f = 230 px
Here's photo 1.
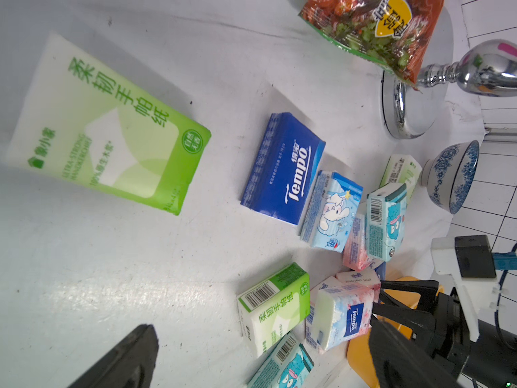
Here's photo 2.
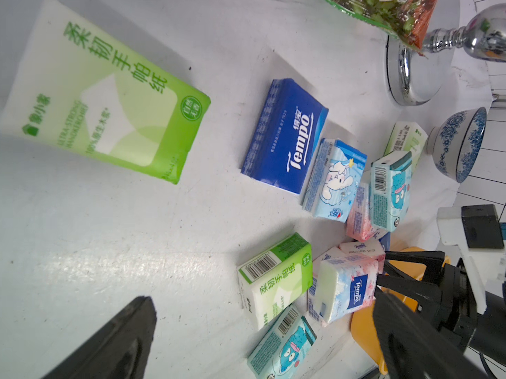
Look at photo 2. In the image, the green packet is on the left.
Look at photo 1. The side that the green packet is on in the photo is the left.
